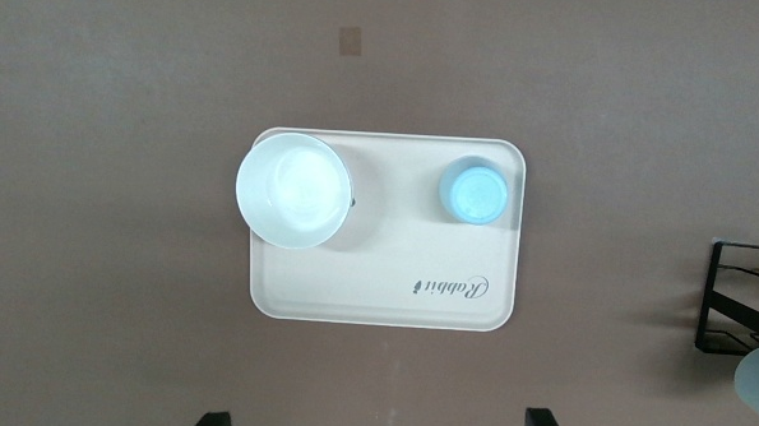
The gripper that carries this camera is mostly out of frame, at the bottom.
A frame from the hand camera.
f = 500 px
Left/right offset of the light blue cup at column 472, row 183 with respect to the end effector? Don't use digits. right: sixty-eight millimetres
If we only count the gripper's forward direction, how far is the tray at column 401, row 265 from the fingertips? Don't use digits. four hundred fourteen millimetres
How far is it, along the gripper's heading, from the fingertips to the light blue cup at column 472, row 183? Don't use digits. three hundred eighteen millimetres
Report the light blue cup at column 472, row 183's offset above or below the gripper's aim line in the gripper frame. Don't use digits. up: eighty-two millimetres
